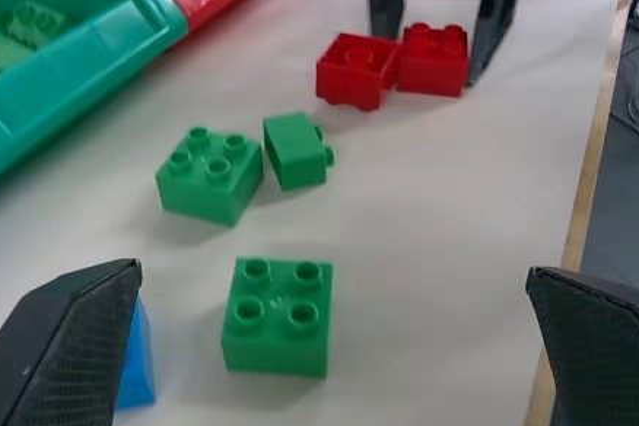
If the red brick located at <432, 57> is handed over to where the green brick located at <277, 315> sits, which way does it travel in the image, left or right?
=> left
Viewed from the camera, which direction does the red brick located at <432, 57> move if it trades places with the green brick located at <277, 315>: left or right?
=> left
